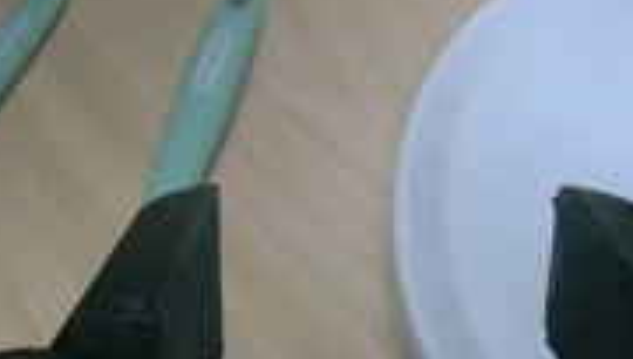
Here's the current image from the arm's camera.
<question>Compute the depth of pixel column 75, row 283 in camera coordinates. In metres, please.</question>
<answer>It's roughly 0.197 m from the lens.</answer>
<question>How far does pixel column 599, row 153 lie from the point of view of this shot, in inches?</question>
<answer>Its depth is about 7.7 in.</answer>
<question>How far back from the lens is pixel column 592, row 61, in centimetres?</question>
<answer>Around 21.0 cm.</answer>
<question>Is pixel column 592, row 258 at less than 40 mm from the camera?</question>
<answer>no</answer>
